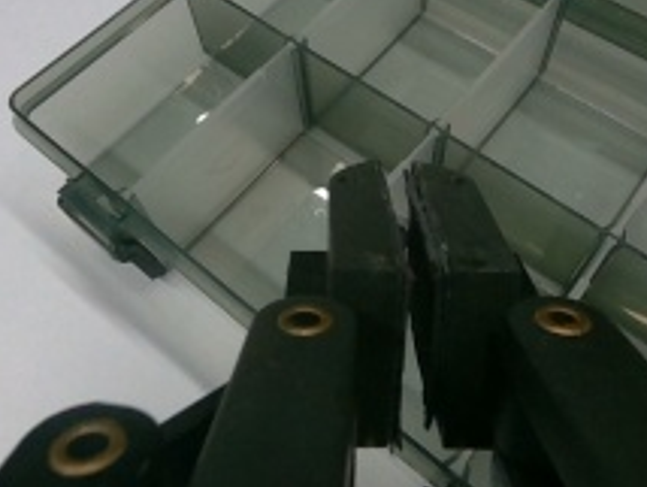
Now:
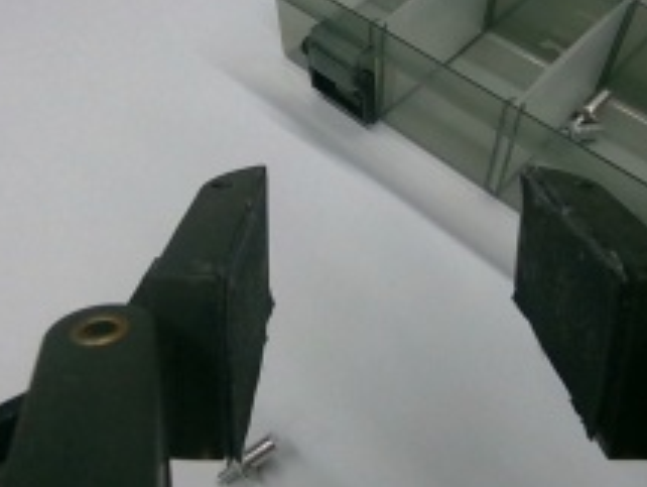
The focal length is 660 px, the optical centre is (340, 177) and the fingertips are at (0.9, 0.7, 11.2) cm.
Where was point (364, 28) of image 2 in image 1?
[108, 200]
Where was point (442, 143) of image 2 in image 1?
[235, 295]
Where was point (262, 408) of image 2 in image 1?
out of view
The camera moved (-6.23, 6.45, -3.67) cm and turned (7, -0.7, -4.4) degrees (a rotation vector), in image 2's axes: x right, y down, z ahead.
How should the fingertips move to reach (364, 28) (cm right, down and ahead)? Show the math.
Match in image 1: (108, 200)
Lens distortion: small
Without the rotation = (108, 200) rotated by (-7, 0.7, 4.4) degrees = (111, 263)
Parallax in x = 111 - 364 = -253 px
Pixels from centre = 111 - 340 = -229 px
Depth = (focal length * move right - pixels from centre * move ahead) / parallax = (660 * (-6.23) - (-229) * (-3.67)) / (-253) = (-4111.8 - 840.43) / (-253) = -4952.23 / (-253) = 19.6 cm
Right of the camera = (x - centre x) * depth / focal length = (364 - 340) * 19.6 / 660 = 0.7 cm
Down from the camera = (y - centre y) * depth / focal length = (28 - 177) * 19.6 / 660 = -4.4 cm
From the fingertips = (right, down, depth) - fingertips = (0.7, -4.4, 19.6) - (0.9, 0.7, 11.2) = (-0.2, -5.1, 8.4) cm
If I closed now, would that point be between the fingertips? no
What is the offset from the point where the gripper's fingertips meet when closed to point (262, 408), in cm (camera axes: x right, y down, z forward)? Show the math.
Match in image 1: out of view, so can't triangulate
Depth by eye ~ 16.8 cm
Right of the camera = (x - centre x) * depth / focal length = (262 - 340) * 16.8 / 660 = -2.0 cm
Down from the camera = (y - centre y) * depth / focal length = (408 - 177) * 16.8 / 660 = 5.9 cm
From the fingertips = (right, down, depth) - fingertips = (-2.0, 5.9, 16.8) - (0.9, 0.7, 11.2) = (-2.9, 5.2, 5.6) cm
If I closed now, would that point be between the fingertips? no
